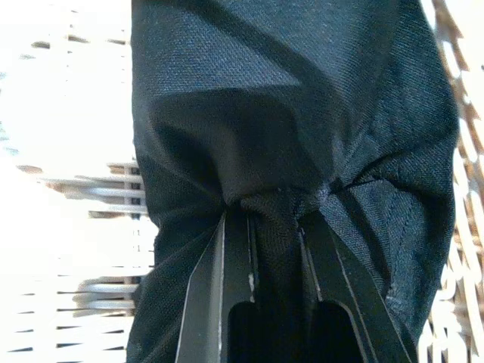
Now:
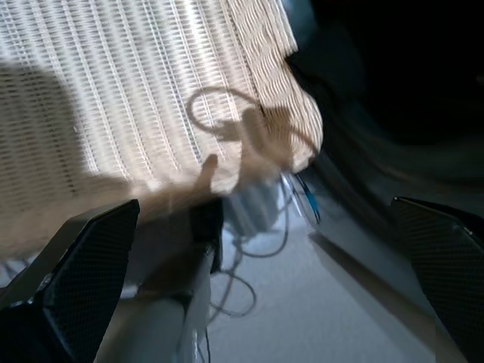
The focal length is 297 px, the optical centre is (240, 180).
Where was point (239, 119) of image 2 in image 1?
out of view
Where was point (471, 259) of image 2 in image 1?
on the gripper
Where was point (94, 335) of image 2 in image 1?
on the gripper
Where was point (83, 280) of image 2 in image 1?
on the gripper
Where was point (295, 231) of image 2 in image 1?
out of view
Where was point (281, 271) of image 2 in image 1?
out of view
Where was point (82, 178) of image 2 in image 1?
out of view
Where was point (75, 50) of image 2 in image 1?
out of view
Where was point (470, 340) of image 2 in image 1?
on the gripper
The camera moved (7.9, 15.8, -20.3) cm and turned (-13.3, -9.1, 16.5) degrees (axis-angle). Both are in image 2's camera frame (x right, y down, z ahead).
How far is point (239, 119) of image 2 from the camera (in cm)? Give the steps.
Same point in image 1: out of view, so can't triangulate
Estimated depth ≈ 33.1 cm
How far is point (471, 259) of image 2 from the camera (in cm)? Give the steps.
Same point in image 1: it moves with the camera, so can't triangulate
Estimated depth ≈ 6.9 cm
